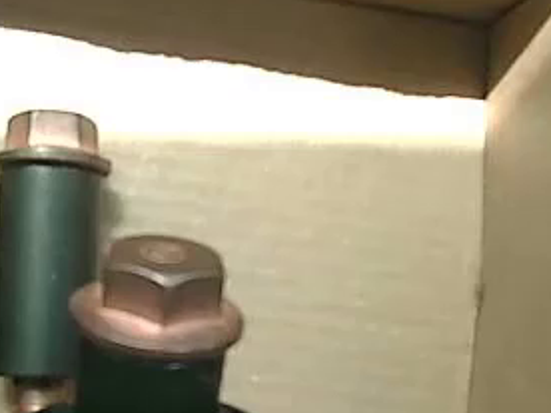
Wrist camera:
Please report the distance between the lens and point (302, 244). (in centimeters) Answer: Roughly 17.4 cm
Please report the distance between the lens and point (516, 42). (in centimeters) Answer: Roughly 17.9 cm
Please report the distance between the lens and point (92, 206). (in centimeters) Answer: Roughly 15.2 cm
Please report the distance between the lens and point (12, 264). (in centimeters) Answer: Roughly 14.5 cm
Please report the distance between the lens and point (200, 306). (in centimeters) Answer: Roughly 10.6 cm
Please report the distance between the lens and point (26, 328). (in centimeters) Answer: Roughly 14.3 cm
